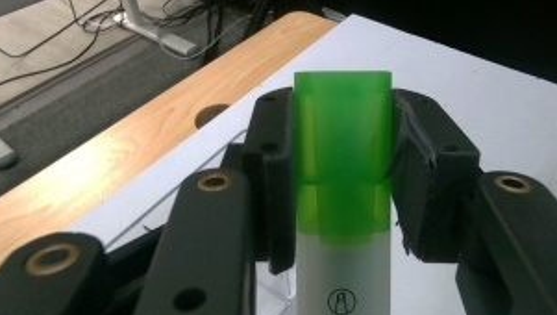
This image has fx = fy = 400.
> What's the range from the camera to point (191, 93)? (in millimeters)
483 mm
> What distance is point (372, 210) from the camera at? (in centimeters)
9 cm
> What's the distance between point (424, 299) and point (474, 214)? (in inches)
9 in
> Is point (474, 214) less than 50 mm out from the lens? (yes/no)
no
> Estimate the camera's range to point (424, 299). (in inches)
11 in
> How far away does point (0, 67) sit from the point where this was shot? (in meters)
1.74 m
